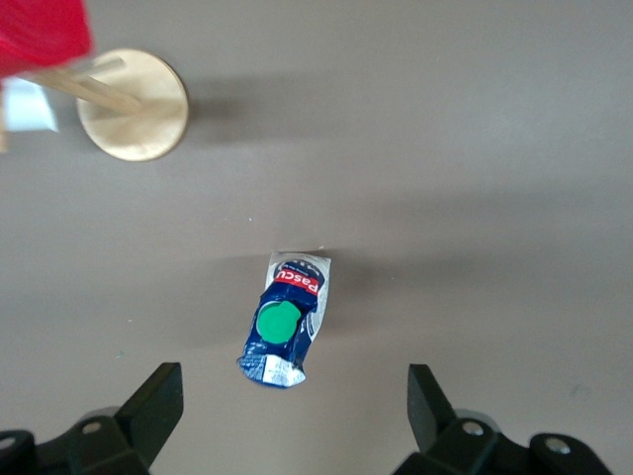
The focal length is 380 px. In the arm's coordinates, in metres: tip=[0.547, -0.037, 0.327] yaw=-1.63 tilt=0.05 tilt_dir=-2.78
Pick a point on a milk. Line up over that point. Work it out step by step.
Milk: at (287, 319)
Spot straight below the gripper: (303, 293)
Gap right in the picture ≈ -0.013 m
Gap up in the picture ≈ -0.017 m
Picture right, in the arm's axes = (cos(yaw), sin(yaw)) = (cos(-1.63), sin(-1.63)) = (-0.059, -0.998)
Picture up, in the arm's axes = (-sin(yaw), cos(yaw)) = (0.998, -0.059)
Move = gap right × picture right + gap up × picture up = -0.013 × (-0.059, -0.998) + (-0.017) × (0.998, -0.059) = (-0.016, 0.014) m
Goal = tip + move = (0.547, -0.037) + (-0.016, 0.014) = (0.531, -0.023) m
Length of the move = √((-0.016)² + 0.014²) = 0.021 m
Lined up already (within 0.02 m)? 0.021 ≥ 0.02, so no
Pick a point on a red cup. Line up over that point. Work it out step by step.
Red cup: at (40, 36)
Spot straight below the gripper: (303, 293)
Gap right in the picture ≈ -0.121 m
Gap up in the picture ≈ 0.159 m
Picture right, in the arm's axes = (cos(yaw), sin(yaw)) = (cos(-1.63), sin(-1.63)) = (-0.059, -0.998)
Picture up, in the arm's axes = (-sin(yaw), cos(yaw)) = (0.998, -0.059)
Move = gap right × picture right + gap up × picture up = -0.121 × (-0.059, -0.998) + 0.159 × (0.998, -0.059) = (0.166, 0.111) m
Goal = tip + move = (0.547, -0.037) + (0.166, 0.111) = (0.713, 0.074) m
Length of the move = √(0.166² + 0.111²) = 0.200 m
Lined up already (within 0.02 m)? 0.200 ≥ 0.02, so no
